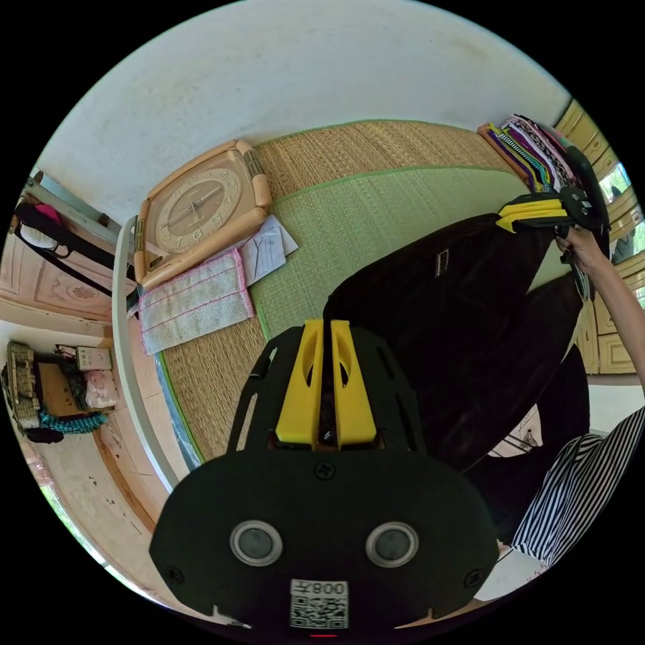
camera depth of the woven mat at pixel <376, 208> (cm): 37.9
the clock at pixel <198, 205> depth (cm): 35.9
depth reading for the point at <237, 262> (cm): 35.9
shallower of the point at <289, 181> and the point at <248, 229>: point at <248, 229>
distance from camera to the point at <374, 244> (cm): 37.1
the point at <358, 246> camera range (cm): 37.1
